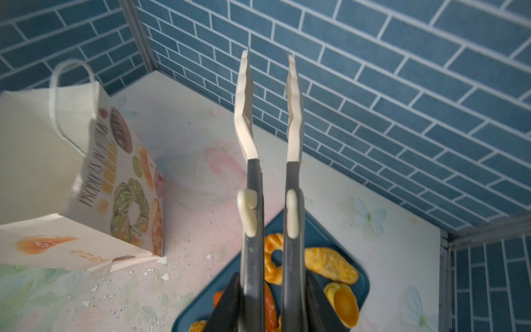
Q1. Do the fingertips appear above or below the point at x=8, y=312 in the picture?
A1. above

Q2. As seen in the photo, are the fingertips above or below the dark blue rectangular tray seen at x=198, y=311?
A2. above

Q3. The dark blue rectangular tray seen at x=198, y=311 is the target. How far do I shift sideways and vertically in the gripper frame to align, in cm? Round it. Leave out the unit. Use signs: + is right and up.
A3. -14, -32

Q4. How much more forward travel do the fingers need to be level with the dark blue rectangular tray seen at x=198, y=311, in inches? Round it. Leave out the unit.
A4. 6

